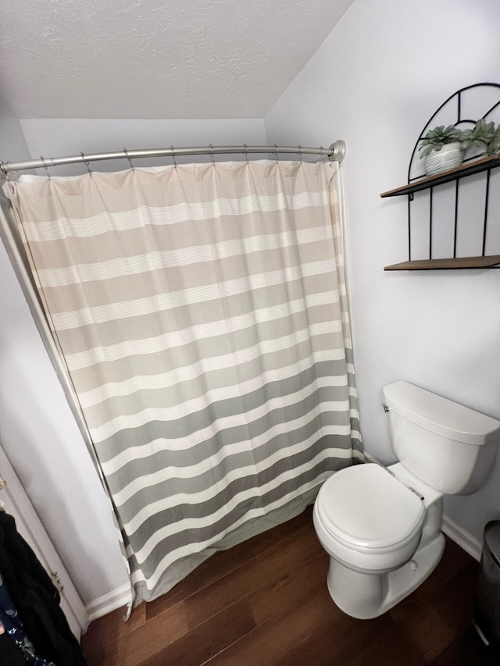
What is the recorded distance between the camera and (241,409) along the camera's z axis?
134 centimetres

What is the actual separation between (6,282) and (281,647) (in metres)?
1.70

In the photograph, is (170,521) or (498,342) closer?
(498,342)

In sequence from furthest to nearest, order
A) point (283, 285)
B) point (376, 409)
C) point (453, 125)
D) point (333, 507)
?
point (376, 409) > point (283, 285) > point (333, 507) > point (453, 125)

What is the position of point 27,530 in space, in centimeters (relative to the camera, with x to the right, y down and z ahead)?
(-78, 69, 95)

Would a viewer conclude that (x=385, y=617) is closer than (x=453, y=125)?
No

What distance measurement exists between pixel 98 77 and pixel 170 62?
0.33 m

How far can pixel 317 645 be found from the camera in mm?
1067

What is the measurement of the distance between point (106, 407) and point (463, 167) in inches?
56.7

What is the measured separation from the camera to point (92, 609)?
123 cm

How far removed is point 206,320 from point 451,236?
100 cm

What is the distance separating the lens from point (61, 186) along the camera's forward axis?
0.94 meters

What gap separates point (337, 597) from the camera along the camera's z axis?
118cm

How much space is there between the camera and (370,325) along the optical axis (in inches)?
57.4

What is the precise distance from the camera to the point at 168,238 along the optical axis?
1.09m

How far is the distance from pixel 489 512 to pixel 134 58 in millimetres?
2383

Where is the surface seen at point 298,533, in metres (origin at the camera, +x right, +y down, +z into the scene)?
(0.27, 1.11, 1.50)

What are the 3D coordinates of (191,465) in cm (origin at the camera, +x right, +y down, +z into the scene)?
(-27, 62, 127)

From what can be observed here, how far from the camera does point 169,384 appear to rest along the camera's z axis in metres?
1.16

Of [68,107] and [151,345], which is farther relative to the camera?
[68,107]

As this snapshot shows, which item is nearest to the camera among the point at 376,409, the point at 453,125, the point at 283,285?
the point at 453,125

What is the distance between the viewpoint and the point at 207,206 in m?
1.12

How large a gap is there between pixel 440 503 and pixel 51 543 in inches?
64.2
